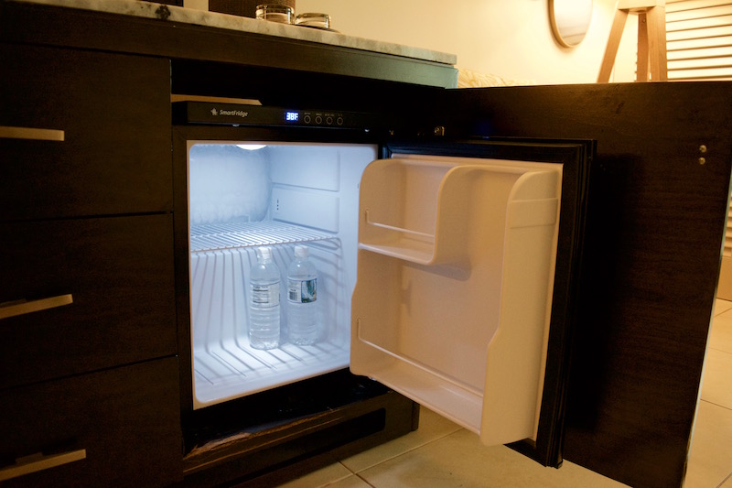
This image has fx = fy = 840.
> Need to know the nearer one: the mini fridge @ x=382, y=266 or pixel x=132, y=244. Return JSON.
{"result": "pixel x=132, y=244"}
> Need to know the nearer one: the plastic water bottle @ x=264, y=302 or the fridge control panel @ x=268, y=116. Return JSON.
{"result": "fridge control panel"}
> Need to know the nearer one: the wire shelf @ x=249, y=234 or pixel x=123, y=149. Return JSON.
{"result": "pixel x=123, y=149"}
